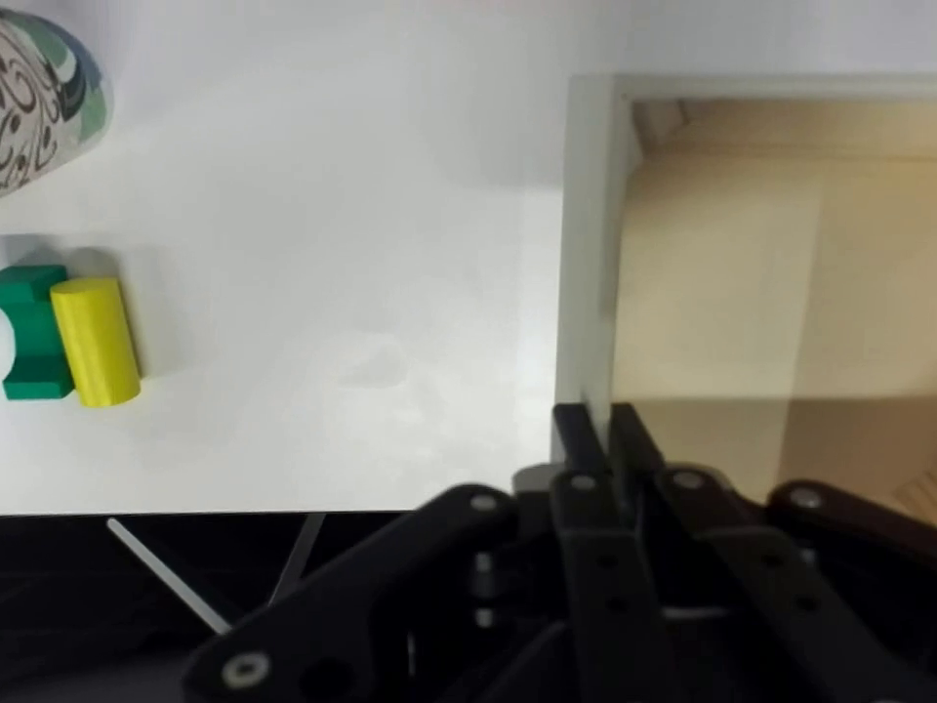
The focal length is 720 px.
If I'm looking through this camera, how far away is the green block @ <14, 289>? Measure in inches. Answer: 13.3 inches.
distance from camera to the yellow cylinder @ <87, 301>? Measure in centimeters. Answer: 33.8 centimeters.
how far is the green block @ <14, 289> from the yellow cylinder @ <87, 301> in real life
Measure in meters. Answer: 0.034 meters.
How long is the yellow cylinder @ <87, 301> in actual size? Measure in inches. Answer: 2.5 inches.
